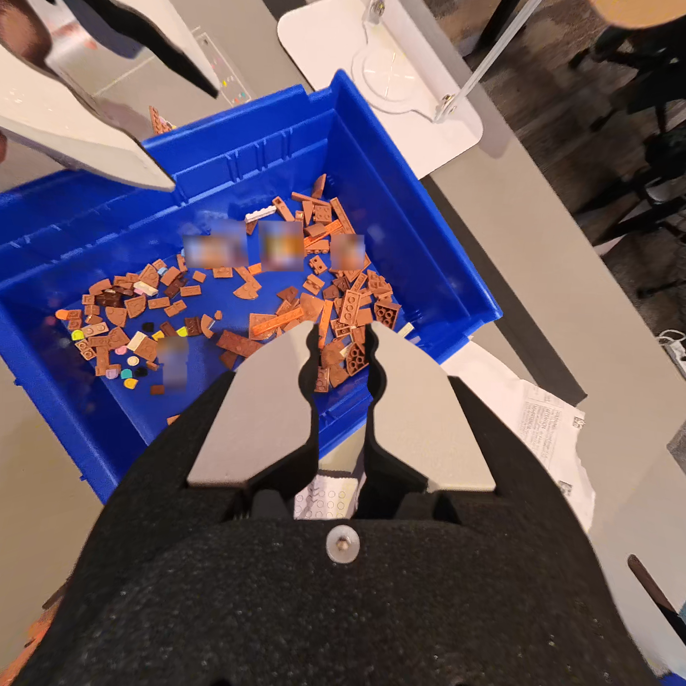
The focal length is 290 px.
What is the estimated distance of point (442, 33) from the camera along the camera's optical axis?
361 millimetres

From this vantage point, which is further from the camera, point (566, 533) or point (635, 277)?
point (635, 277)

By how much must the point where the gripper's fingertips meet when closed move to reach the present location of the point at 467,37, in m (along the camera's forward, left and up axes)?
(1.338, -0.643, 1.564)

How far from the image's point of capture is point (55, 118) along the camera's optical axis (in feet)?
0.352

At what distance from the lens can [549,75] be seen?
158.1cm

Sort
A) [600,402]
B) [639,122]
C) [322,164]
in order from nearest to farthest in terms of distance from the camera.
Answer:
[322,164], [600,402], [639,122]

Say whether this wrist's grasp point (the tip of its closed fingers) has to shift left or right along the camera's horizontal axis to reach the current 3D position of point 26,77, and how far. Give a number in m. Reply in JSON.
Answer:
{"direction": "left", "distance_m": 0.112}

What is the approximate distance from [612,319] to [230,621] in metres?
0.490

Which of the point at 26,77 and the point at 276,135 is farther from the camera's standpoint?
the point at 276,135

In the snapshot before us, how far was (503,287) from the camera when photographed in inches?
13.25

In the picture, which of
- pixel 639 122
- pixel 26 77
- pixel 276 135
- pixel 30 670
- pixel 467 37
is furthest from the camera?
pixel 639 122

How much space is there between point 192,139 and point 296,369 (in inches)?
7.07

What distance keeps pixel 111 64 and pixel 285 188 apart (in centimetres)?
15.5

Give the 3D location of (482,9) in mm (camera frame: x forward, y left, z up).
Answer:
(1531, -740, 1775)

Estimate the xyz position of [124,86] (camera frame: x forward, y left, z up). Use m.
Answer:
(0.231, 0.176, 0.206)

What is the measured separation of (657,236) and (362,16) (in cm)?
215.2

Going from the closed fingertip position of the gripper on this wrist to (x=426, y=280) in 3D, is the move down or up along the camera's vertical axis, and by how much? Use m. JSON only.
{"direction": "up", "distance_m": 0.045}

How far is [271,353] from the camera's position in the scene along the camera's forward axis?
0.339 ft

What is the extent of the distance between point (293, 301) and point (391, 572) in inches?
9.66

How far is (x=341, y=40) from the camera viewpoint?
32.4 cm

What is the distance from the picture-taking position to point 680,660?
41.4 centimetres

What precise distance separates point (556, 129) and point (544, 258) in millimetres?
1812

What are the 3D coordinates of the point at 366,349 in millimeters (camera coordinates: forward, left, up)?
(129, -11, -3)

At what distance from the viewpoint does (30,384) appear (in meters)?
0.185

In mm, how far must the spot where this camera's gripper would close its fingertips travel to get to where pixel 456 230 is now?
258

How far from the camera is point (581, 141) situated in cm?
157.1

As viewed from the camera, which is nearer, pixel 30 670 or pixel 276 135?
pixel 30 670
